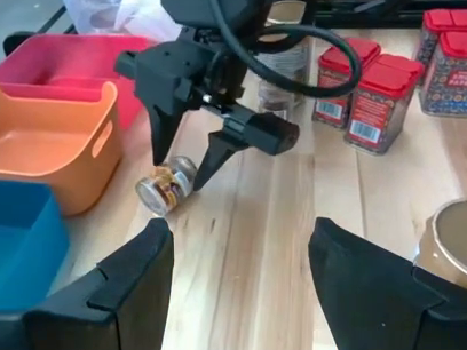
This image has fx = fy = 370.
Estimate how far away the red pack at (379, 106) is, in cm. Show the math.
Real span ≈ 9.9 cm
Opposite edges: (364, 148), (398, 56)
Span in the image = √((398 − 364)² + (148 − 56)²) = 98 px
Distance from the camera = focal length × real span / span in the image = 370 × 9.9 / 98 = 37.4 cm
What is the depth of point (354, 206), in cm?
35.7
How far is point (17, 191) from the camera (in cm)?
33.3
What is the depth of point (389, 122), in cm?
37.1
